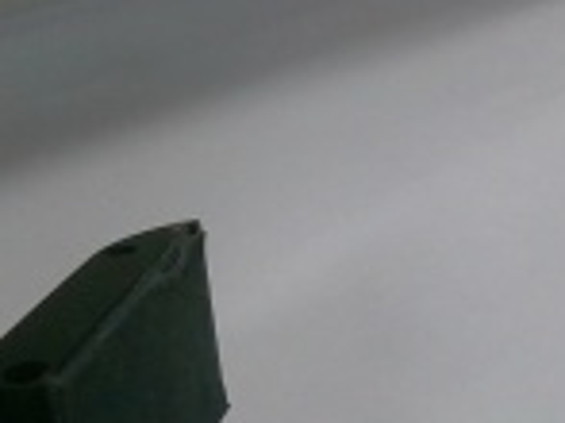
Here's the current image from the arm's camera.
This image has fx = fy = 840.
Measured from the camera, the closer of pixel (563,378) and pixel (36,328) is pixel (36,328).
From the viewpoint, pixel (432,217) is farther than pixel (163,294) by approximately 117 millimetres.
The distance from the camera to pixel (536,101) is 244 millimetres.
